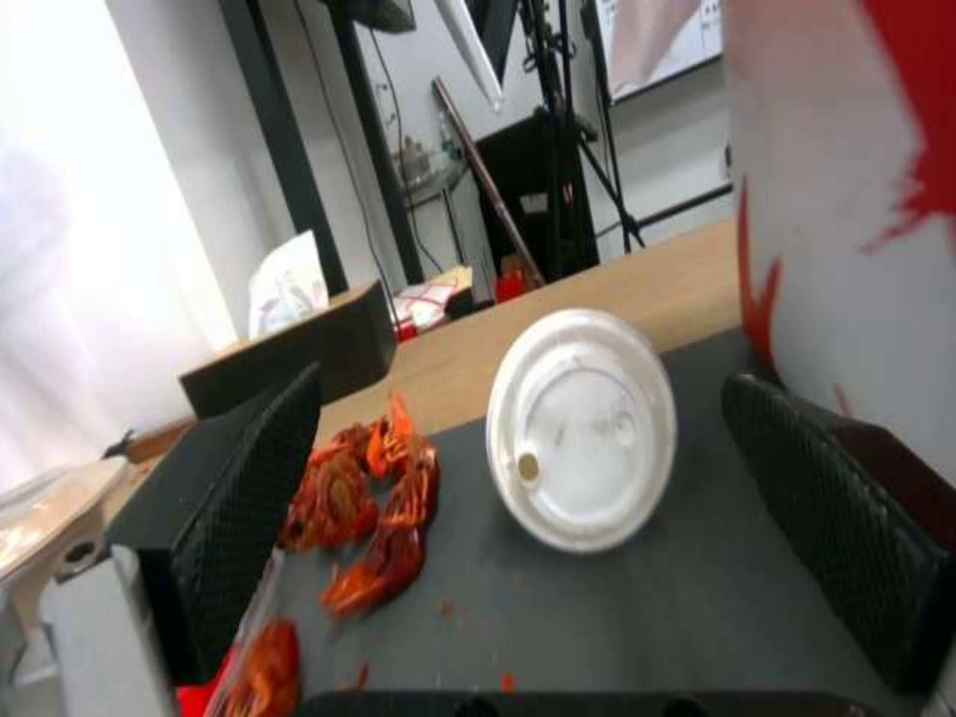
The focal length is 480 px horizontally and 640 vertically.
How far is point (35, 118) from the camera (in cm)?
58.1
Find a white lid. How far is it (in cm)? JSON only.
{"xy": [583, 421], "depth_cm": 22.5}
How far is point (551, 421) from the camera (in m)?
0.227
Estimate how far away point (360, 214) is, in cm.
108.2
